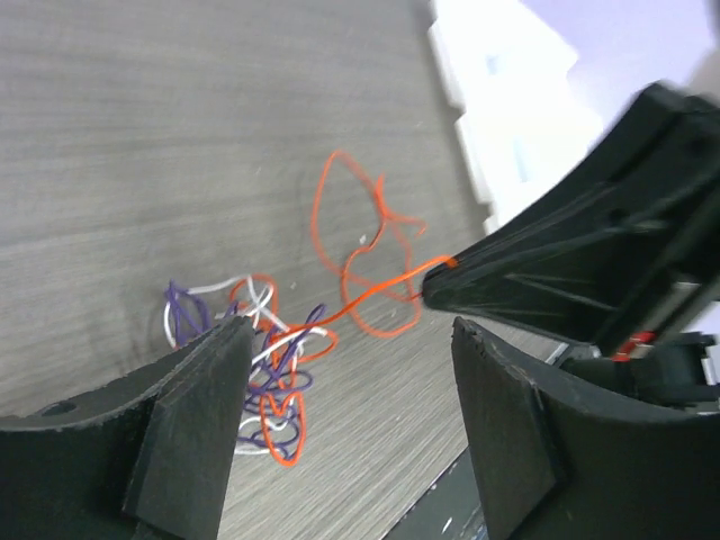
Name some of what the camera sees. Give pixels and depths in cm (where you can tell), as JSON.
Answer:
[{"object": "loose orange cable", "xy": [381, 226]}, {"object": "knot", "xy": [268, 366], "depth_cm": 23.6}]

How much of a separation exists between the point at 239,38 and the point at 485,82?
0.888ft

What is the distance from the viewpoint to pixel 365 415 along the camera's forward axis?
296mm

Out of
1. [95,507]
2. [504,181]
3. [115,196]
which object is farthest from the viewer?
[504,181]

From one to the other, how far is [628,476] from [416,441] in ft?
0.939

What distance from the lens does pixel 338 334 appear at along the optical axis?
297 millimetres

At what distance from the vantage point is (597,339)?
19.6cm

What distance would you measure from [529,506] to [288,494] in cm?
19.1

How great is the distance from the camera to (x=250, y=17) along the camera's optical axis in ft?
1.035

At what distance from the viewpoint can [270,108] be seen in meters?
0.307

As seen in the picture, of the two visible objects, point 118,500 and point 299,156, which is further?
point 299,156

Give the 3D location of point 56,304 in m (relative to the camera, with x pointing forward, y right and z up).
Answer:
(0.189, -0.132, -0.014)

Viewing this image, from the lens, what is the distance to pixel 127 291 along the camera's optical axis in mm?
210

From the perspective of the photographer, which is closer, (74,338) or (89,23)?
(74,338)

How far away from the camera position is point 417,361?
348mm

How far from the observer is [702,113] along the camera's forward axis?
15.6 centimetres

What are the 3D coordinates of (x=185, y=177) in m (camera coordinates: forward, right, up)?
(0.248, -0.099, 0.054)
